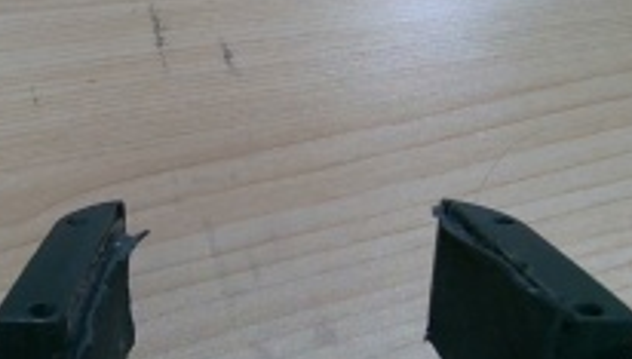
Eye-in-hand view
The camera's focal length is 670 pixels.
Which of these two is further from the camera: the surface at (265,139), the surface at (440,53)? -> surface at (440,53)
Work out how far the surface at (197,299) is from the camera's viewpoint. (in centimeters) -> 16.7
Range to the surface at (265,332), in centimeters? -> 16.3
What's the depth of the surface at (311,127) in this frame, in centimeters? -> 20.7
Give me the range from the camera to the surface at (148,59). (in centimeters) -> 21.7
